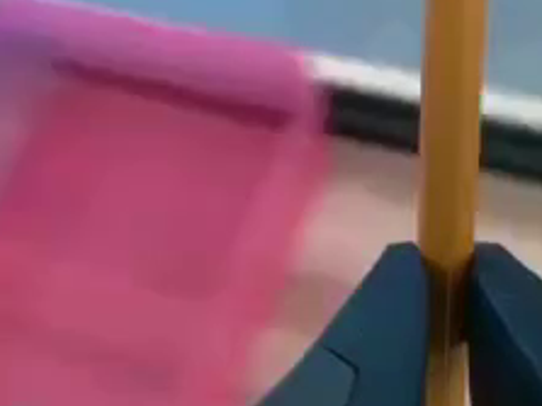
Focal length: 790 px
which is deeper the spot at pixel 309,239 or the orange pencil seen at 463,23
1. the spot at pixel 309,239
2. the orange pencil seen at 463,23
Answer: 1.
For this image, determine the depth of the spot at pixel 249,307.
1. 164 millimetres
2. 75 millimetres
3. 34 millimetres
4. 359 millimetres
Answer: 4.
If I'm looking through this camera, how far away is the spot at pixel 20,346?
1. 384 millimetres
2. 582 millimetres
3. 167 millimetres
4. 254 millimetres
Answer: 1.
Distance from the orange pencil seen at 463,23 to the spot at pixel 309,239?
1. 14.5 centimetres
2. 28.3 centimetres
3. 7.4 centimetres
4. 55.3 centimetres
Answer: 2.
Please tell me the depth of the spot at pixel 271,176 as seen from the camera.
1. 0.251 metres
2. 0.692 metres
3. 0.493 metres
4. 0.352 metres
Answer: 4.
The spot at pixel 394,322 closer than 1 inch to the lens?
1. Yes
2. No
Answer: 2.
